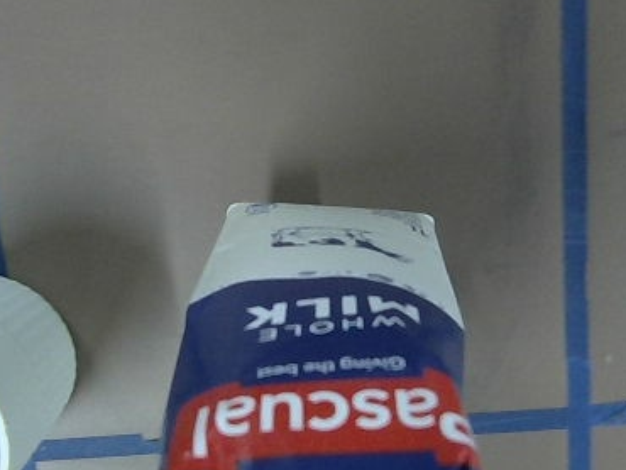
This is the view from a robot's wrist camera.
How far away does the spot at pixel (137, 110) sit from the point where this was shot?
about 319 mm
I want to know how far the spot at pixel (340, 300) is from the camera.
about 173 mm
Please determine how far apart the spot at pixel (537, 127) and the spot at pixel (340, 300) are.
about 183 mm
